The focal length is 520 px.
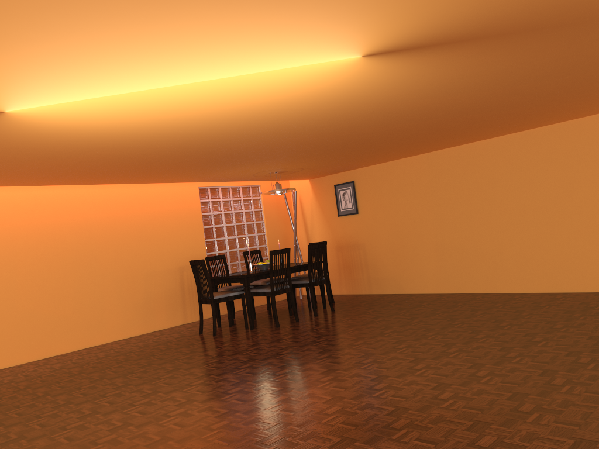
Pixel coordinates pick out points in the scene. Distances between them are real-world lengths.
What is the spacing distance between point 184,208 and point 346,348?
3.38 m

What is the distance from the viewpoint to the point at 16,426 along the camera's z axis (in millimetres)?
3114

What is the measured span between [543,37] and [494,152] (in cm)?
338

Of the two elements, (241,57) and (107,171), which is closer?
(241,57)

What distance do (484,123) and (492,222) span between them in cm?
151

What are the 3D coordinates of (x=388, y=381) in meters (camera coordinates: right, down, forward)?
(0.53, 0.93, 3.07)

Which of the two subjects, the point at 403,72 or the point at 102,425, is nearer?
the point at 403,72

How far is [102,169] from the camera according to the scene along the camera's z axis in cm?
458

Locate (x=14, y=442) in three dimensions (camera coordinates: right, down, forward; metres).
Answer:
(-1.55, 1.19, 2.82)

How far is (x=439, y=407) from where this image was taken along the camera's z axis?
101 inches

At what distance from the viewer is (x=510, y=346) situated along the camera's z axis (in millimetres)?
3507

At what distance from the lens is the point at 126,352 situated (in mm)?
5070

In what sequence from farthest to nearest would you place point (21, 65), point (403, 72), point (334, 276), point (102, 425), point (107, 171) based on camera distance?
point (334, 276)
point (107, 171)
point (102, 425)
point (403, 72)
point (21, 65)

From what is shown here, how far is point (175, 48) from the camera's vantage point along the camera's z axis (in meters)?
2.03

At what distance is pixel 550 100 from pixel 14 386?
4.81 m

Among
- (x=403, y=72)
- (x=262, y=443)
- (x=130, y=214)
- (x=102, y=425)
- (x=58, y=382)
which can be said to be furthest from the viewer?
(x=130, y=214)

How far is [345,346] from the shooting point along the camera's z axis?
13.5 ft

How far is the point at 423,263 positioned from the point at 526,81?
344 centimetres

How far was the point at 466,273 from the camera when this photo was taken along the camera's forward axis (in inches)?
238

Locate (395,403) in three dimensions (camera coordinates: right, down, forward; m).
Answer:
(0.49, 0.93, 2.68)

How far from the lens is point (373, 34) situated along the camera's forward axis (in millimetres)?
2143

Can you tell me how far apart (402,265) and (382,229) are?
0.55 m

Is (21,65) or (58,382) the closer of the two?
(21,65)
